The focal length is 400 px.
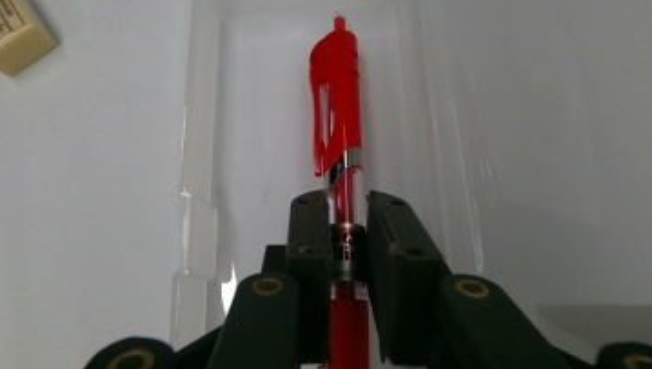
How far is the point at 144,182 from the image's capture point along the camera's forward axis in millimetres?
133

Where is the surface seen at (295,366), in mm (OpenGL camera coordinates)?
(-4, -23, -50)

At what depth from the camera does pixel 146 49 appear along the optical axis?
14.8cm

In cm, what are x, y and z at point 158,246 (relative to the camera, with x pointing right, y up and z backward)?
(-5.5, -2.0, -12.7)

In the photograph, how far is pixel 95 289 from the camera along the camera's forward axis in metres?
0.12

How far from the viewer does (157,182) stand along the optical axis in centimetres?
13.3

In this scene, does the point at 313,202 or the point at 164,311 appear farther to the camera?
the point at 164,311

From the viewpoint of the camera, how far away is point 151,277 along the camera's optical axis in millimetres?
124

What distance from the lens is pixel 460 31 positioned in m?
0.14

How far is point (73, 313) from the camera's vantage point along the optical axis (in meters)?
0.12

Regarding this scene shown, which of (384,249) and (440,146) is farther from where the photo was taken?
(440,146)

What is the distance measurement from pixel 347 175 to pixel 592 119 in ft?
0.29

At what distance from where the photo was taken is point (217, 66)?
0.473ft

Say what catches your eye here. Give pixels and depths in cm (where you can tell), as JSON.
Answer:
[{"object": "small cream eraser", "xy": [4, 26], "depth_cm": 14.0}, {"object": "open clear plastic case", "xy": [204, 159]}, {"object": "red pen", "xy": [338, 113], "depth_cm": 10.4}]

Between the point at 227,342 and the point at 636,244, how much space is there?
12.2 centimetres

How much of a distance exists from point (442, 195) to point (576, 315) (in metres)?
0.05

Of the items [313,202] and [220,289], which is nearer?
[313,202]

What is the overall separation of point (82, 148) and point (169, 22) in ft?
0.19
